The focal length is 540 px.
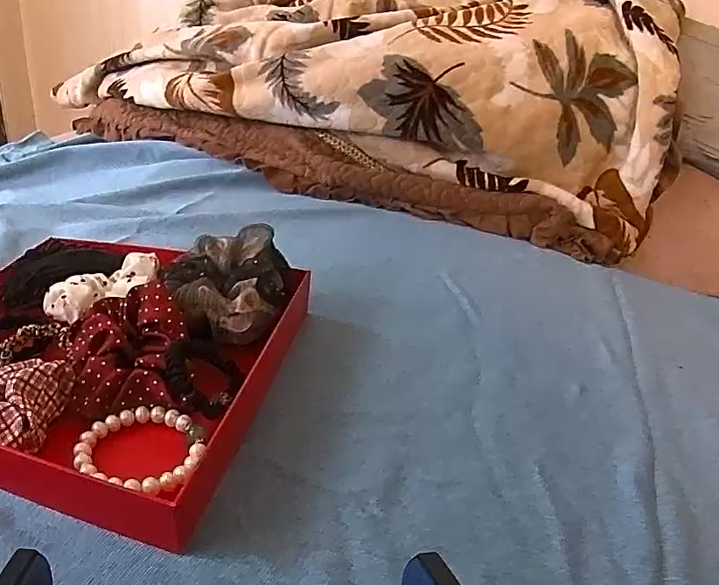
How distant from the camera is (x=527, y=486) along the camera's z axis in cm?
28.5

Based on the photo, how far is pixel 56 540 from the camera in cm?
19.7

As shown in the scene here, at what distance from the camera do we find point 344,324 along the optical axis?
0.406 meters

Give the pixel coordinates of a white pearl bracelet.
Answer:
(139, 451)

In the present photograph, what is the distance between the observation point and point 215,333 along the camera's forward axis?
32.9 centimetres

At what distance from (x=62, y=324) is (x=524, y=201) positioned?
0.509 meters

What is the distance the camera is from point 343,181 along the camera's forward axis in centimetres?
65.7

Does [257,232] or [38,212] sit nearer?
[257,232]

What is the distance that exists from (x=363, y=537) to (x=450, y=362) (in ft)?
0.563

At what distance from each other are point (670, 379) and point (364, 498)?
31.1cm

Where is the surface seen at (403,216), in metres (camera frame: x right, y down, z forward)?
(0.054, -0.090, 0.633)

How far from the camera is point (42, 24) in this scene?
1047mm

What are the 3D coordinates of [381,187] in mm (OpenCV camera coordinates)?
(30, -126, 642)

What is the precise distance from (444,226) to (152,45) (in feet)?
1.772

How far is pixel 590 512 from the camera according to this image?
27.3cm

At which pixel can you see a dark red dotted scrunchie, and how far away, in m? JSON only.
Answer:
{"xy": [126, 341], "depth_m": 0.290}

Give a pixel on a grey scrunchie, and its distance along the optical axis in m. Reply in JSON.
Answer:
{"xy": [231, 280], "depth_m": 0.357}

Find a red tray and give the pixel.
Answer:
[25,451]

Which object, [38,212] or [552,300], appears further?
[38,212]

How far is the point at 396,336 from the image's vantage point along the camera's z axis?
401mm

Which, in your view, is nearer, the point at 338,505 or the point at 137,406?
the point at 338,505
